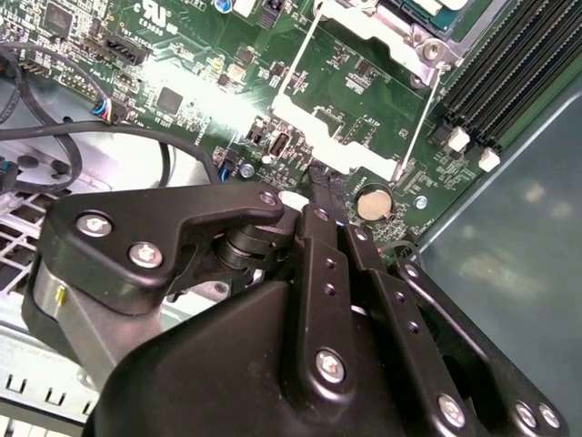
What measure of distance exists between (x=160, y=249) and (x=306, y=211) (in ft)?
0.191

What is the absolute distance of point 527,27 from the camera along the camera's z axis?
15.9 centimetres

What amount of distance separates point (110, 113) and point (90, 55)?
0.103 feet

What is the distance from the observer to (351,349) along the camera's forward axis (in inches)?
2.72

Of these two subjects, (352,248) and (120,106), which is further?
(120,106)

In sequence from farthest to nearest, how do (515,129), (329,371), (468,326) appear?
(515,129) > (468,326) > (329,371)

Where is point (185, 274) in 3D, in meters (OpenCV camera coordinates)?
(-0.028, 0.016, 0.097)

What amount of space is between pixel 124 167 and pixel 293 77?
0.117 metres

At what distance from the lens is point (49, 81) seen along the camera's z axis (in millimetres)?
191

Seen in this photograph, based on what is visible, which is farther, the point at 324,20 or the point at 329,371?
the point at 324,20

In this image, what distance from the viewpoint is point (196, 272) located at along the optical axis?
0.102 metres

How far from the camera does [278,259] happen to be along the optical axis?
0.385ft

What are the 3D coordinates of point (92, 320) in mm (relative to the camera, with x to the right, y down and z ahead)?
(-36, 19, 66)

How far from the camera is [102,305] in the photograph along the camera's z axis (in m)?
0.069

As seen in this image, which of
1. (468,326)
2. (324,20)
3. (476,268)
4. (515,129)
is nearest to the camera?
(468,326)

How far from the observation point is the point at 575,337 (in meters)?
0.253

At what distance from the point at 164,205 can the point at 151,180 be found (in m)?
0.146

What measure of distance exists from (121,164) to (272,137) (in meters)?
0.098

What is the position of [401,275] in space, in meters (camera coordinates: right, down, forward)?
(0.036, 0.019, 0.116)

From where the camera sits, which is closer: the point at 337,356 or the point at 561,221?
the point at 337,356

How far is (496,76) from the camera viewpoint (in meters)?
0.169

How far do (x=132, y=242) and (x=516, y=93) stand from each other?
0.185m

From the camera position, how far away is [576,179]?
6.92 inches
